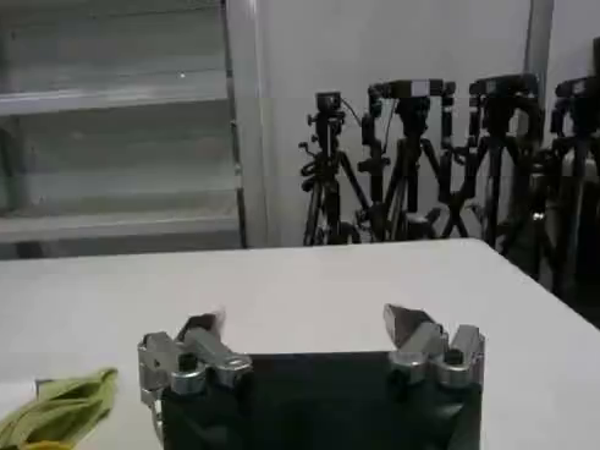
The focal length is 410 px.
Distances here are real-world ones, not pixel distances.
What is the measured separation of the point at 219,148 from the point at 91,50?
0.571 meters

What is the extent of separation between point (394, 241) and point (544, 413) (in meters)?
0.965

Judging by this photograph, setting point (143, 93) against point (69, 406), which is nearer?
point (69, 406)

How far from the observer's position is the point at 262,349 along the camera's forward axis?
402 mm

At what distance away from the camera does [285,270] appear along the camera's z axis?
593 millimetres

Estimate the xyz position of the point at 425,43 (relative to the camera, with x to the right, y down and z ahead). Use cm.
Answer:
(48.8, -70.2, 157.7)

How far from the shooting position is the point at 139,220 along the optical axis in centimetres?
117.5

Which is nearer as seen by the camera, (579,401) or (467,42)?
(579,401)

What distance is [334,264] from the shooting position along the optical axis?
603 mm

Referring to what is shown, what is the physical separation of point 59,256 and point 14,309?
1177 mm

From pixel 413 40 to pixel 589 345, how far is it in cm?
146.5

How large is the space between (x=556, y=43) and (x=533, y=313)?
1.558 metres

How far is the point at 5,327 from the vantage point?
1.564 ft

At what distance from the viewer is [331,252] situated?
65.6cm

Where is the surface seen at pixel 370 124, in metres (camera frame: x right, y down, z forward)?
(0.209, -0.297, 1.204)

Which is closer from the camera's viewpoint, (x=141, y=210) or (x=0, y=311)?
(x=0, y=311)

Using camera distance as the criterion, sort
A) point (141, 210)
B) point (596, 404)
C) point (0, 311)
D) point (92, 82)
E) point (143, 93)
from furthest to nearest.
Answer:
point (92, 82) → point (141, 210) → point (143, 93) → point (0, 311) → point (596, 404)

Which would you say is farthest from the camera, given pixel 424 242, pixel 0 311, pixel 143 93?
pixel 143 93

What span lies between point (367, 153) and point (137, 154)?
2.907 ft

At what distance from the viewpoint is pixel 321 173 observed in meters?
1.175

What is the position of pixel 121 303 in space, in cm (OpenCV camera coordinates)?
(-23.2, 10.2, 52.0)

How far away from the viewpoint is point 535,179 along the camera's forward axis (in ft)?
3.829

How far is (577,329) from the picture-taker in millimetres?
399
